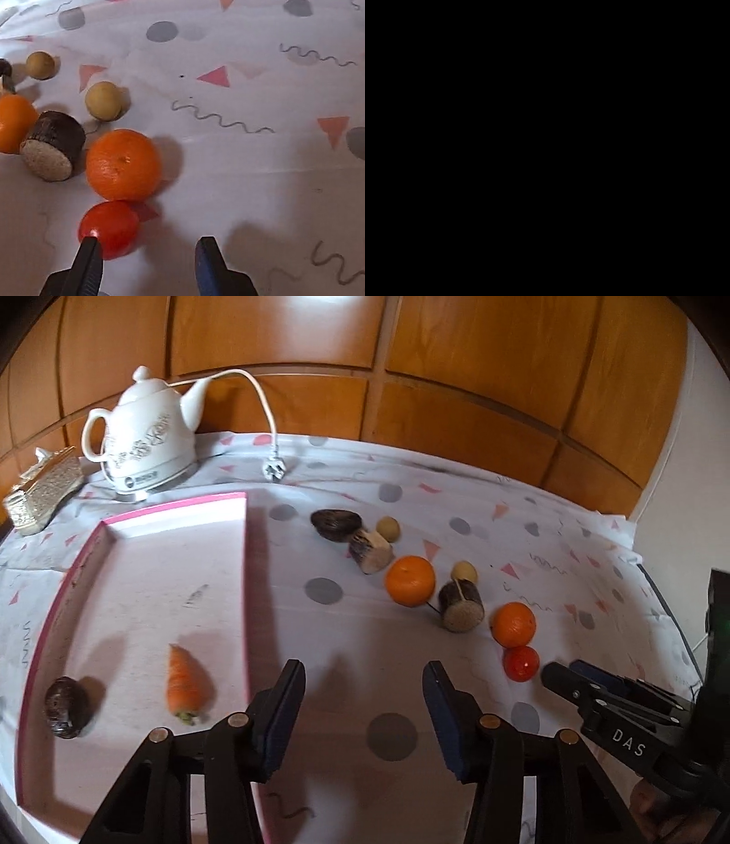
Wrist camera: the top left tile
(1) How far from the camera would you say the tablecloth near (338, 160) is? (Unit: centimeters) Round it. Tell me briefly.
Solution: Estimated at 17 centimeters.
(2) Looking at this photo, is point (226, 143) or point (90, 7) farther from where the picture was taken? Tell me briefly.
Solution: Point (90, 7).
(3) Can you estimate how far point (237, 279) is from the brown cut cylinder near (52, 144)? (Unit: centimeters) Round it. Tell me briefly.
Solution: Around 12 centimeters, point to point.
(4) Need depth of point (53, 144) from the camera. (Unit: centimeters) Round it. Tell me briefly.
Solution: About 16 centimeters from the camera.
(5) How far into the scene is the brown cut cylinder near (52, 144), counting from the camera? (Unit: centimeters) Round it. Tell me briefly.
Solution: Approximately 16 centimeters.
